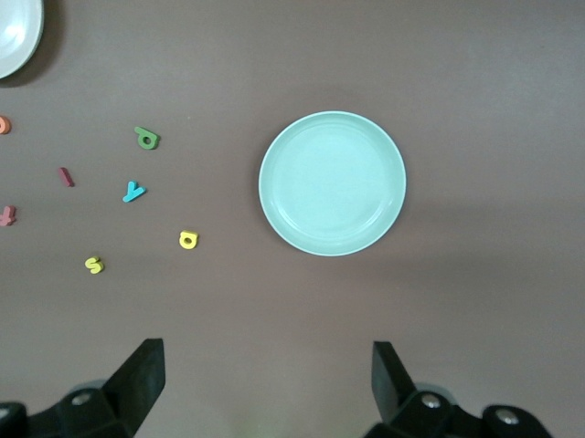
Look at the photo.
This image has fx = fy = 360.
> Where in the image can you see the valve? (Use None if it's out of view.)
None
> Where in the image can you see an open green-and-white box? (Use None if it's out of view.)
None
